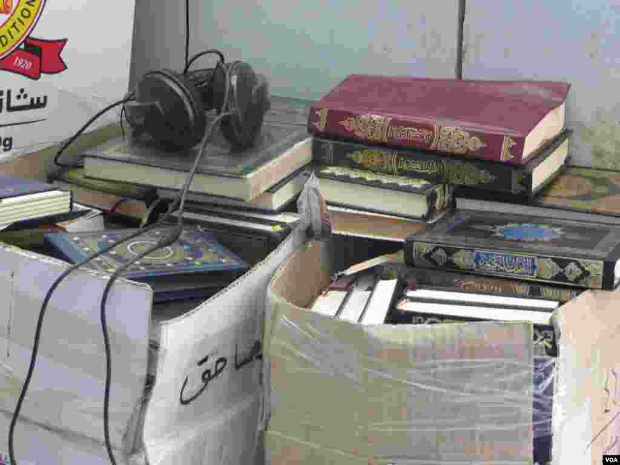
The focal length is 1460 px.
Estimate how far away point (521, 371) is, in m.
1.441
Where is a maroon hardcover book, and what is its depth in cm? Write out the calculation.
Position in the image: (444, 115)
Edge pixels: (310, 109), (563, 119)
Size in the image = sqrt((563 - 310)^2 + (119 - 109)^2) = 253 px
Real size ≈ 30.7 cm
Depth = focal length * real size / size in the image = 1460 * 30.7 / 253 = 177.2 cm
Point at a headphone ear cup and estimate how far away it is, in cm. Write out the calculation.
Position in the image: (241, 103)
Edge pixels: (239, 61), (243, 148)
Size in the image = sqrt((243 - 239)^2 + (148 - 61)^2) = 87 px
Real size ≈ 10.2 cm
Depth = focal length * real size / size in the image = 1460 * 10.2 / 87 = 171.2 cm
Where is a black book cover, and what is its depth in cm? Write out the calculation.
Position in the image: (435, 164)
Edge pixels: (312, 154), (558, 171)
Size in the image = sqrt((558 - 312)^2 + (171 - 154)^2) = 247 px
Real size ≈ 29.3 cm
Depth = focal length * real size / size in the image = 1460 * 29.3 / 247 = 173.2 cm
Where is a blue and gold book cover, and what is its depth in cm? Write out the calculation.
Position in the image: (155, 263)
Edge pixels: (45, 240), (246, 264)
Size in the image = sqrt((246 - 45)^2 + (264 - 240)^2) = 202 px
Real size ≈ 22.0 cm
Depth = focal length * real size / size in the image = 1460 * 22.0 / 202 = 159.0 cm
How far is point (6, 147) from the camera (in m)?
1.855
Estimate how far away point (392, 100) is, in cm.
181.3
